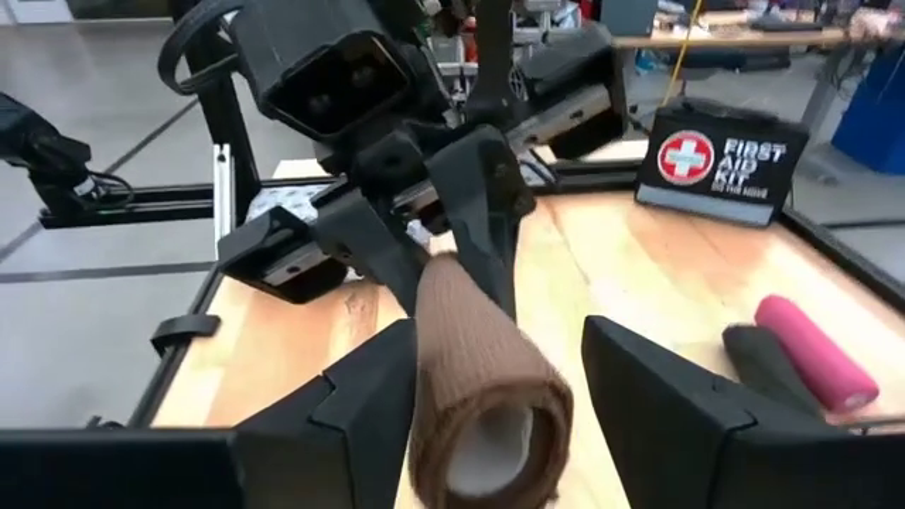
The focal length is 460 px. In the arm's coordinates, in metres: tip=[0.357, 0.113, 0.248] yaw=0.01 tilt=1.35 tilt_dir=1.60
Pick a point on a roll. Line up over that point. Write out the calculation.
Roll: pixel (840, 382)
Spot straight below the gripper: (498, 334)
Gap right in the picture ≈ 0.284 m
Gap up in the picture ≈ 0.171 m (as if seen from straight overhead; perspective puts the point's pixel below the landing spot)
Picture right, in the arm's axes = (cos(yaw), sin(yaw)) = (cos(0.01), sin(0.01)) = (1.000, 0.010)
Picture up, in the arm's axes = (-sin(yaw), cos(yaw)) = (-0.010, 1.000)
Move = gap right · picture right + gap up · picture up = 0.284 · (1.000, 0.010) + 0.171 · (-0.010, 1.000) = (0.282, 0.174) m
Target = tip + move = (0.357, 0.113) + (0.282, 0.174) = (0.639, 0.287) m
Distance to move = √(0.282² + 0.174²) = 0.331 m
Lined up to begin with (within 0.02 m)? 0.331 ≥ 0.02, so no
